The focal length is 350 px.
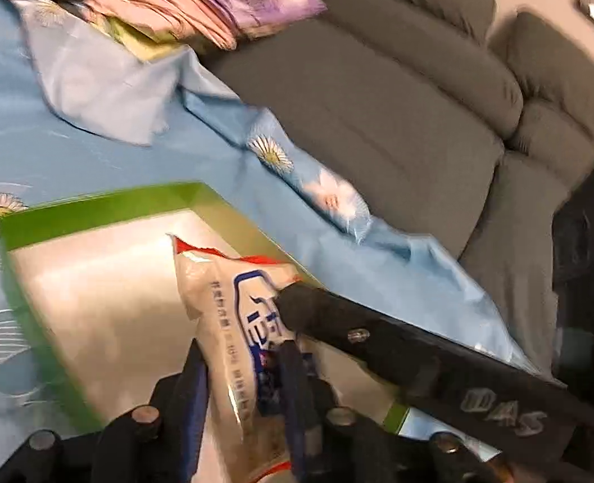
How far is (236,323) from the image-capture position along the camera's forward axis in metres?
0.10

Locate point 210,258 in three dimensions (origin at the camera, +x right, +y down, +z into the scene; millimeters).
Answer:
(-28, 5, 110)

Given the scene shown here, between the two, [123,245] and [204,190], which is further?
[204,190]

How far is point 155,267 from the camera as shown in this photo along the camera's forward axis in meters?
0.29

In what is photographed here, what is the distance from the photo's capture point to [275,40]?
62.5 cm

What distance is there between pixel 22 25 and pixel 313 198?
21.45 inches

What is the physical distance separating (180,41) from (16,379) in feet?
1.91

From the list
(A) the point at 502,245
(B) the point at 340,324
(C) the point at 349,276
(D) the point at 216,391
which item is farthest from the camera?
(A) the point at 502,245

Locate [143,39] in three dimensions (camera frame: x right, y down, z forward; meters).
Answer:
(-0.255, -0.362, 0.486)

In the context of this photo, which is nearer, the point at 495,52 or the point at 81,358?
the point at 81,358

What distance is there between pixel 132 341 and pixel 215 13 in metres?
0.59

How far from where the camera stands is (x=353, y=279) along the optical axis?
0.45 meters

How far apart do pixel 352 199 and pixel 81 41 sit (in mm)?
510

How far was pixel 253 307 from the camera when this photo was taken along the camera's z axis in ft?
0.36

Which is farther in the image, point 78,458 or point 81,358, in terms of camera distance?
point 81,358

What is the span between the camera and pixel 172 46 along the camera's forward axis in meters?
0.52

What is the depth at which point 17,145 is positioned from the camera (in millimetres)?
319

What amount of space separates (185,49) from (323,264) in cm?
40.1

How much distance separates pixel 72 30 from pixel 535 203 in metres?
0.87

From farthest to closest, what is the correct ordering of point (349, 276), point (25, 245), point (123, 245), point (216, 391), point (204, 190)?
point (349, 276)
point (204, 190)
point (123, 245)
point (25, 245)
point (216, 391)

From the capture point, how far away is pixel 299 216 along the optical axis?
1.610ft

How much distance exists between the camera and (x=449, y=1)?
24.20 inches

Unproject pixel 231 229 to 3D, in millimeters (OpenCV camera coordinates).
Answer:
(-59, -11, 307)
